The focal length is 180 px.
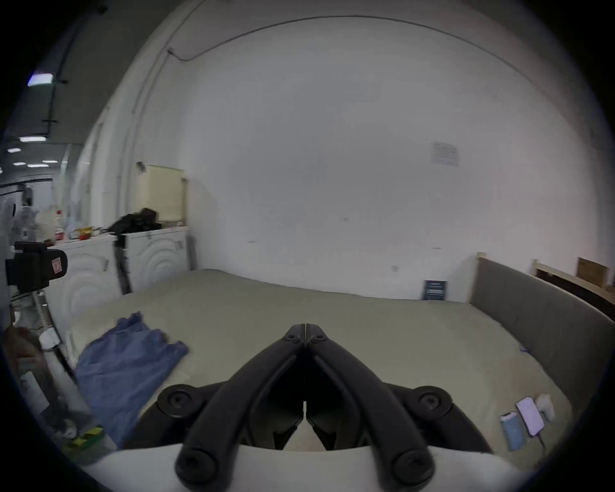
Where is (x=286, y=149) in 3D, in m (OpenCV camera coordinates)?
(-0.143, -0.661, 1.124)

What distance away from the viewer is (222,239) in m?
1.385

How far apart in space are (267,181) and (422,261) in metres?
1.148

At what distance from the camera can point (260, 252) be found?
1.288m

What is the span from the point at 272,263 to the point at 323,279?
38.0 centimetres

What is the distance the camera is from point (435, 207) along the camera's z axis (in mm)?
925

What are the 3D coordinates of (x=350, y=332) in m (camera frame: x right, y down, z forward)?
(0.174, 0.347, 0.674)

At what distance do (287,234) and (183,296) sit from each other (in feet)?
2.479

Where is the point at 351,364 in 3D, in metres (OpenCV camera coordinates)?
(0.019, 0.051, 0.067)

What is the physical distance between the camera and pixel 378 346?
57.3 cm

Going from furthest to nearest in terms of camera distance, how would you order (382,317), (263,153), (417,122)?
1. (263,153)
2. (417,122)
3. (382,317)

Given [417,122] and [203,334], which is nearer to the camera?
[203,334]

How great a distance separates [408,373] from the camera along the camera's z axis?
41.9 cm

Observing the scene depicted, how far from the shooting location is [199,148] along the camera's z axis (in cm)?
133.7

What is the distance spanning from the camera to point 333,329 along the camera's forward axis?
0.694m

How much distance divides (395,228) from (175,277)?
153.2 cm

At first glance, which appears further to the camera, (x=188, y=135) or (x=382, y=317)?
(x=188, y=135)

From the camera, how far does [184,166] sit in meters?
1.412

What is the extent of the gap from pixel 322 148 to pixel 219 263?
119.7 cm

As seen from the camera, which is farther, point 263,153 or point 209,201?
point 209,201

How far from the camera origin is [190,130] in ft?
4.400

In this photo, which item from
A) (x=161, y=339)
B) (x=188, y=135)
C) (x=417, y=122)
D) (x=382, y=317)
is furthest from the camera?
(x=188, y=135)

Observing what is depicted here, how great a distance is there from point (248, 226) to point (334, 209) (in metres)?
0.640
